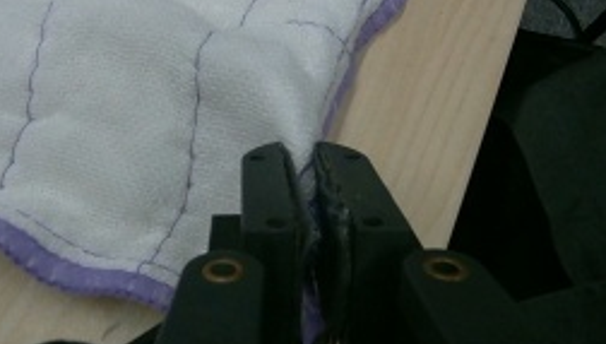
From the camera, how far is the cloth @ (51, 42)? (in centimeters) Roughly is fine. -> 12 cm.
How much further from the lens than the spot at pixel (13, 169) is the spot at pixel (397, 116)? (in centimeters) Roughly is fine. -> 3 cm.
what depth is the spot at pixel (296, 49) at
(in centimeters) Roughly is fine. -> 13 cm.
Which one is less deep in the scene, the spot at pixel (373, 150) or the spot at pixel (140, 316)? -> The spot at pixel (140, 316).
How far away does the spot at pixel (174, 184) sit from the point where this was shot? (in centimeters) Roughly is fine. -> 10 cm.
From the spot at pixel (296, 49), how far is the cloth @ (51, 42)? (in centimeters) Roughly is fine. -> 6 cm.
